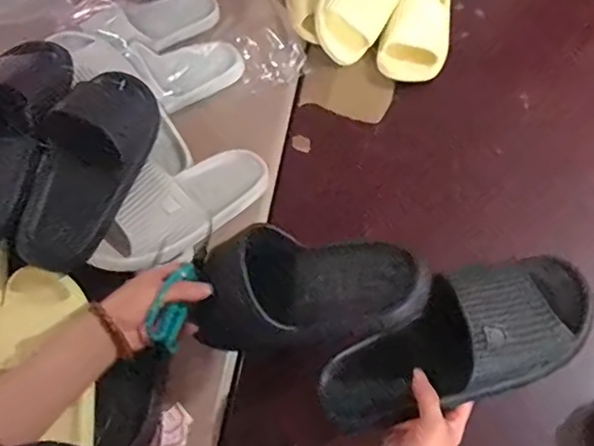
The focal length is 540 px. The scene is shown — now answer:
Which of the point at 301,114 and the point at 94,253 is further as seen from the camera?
the point at 301,114

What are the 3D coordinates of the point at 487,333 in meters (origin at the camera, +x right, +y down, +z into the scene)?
(0.168, 0.098, 0.483)

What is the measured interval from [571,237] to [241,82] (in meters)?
0.524

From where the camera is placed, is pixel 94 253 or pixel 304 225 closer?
pixel 94 253

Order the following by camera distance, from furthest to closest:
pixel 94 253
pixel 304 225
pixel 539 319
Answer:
pixel 304 225 → pixel 94 253 → pixel 539 319

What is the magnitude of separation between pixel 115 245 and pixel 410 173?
0.427 metres

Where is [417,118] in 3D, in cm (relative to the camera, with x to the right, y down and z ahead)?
(18.2, -15.9, 82.7)

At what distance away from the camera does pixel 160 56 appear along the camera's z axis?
0.845 metres

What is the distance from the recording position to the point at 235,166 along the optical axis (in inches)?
29.16

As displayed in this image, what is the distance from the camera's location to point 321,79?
84.0 cm

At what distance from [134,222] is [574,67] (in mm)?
733

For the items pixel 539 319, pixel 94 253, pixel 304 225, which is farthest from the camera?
pixel 304 225

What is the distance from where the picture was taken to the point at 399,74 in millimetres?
842

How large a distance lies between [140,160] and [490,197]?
19.04 inches

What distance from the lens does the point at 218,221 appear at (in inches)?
27.38

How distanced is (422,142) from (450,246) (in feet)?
0.534

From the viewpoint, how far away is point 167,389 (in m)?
0.644

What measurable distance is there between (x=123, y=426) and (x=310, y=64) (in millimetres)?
570

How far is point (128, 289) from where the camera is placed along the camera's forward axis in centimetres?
51.8

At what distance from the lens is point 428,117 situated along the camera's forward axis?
0.827 meters

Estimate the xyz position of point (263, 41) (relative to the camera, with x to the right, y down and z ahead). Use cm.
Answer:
(-5.0, -26.9, 81.0)

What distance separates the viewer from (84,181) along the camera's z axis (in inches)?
24.67
